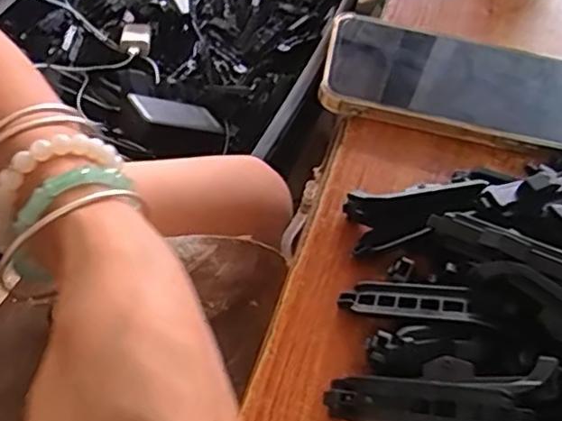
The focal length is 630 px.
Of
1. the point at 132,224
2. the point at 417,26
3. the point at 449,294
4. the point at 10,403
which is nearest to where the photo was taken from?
the point at 132,224

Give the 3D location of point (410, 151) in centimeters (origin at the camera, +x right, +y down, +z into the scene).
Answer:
(7.4, -3.4, 36.8)

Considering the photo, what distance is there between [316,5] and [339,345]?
2.594 feet

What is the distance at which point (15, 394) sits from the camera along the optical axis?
13.61 inches

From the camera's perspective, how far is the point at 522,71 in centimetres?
40.7

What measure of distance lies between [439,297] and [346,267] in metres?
0.048

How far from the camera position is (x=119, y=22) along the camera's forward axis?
89.2 centimetres

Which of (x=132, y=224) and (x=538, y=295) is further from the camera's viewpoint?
(x=538, y=295)

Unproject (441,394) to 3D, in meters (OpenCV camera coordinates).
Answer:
(0.062, 0.072, 0.251)

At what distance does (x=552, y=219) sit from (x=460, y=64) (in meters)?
0.137

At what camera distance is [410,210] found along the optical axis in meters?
0.317

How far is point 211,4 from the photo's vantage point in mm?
974

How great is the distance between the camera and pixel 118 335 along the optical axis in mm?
171

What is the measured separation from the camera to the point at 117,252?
0.623ft

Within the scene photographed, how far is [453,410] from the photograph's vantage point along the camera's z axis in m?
0.249

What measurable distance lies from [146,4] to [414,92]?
63.4 centimetres

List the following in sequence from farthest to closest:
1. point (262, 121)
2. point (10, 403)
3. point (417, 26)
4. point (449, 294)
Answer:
1. point (262, 121)
2. point (417, 26)
3. point (10, 403)
4. point (449, 294)

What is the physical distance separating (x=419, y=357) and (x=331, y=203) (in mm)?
97

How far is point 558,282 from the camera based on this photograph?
0.273 metres

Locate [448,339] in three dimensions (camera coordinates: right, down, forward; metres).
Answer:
(0.070, 0.054, 0.269)

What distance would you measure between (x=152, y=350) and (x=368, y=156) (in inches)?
8.48

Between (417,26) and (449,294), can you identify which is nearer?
(449,294)

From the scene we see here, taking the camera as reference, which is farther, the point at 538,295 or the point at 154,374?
the point at 538,295
